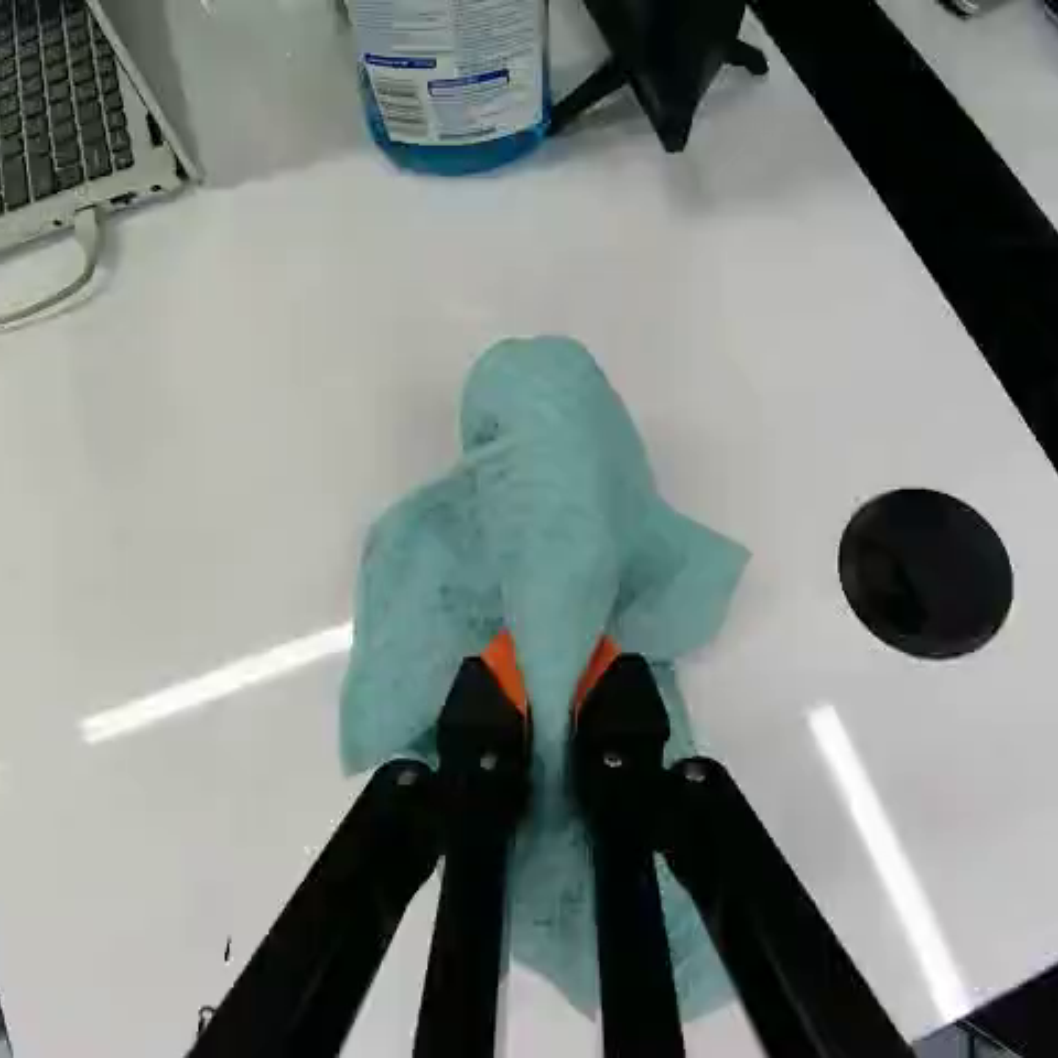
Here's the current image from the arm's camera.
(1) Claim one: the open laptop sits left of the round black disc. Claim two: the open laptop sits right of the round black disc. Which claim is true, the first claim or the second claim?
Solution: the first claim
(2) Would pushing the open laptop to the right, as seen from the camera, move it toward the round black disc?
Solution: yes
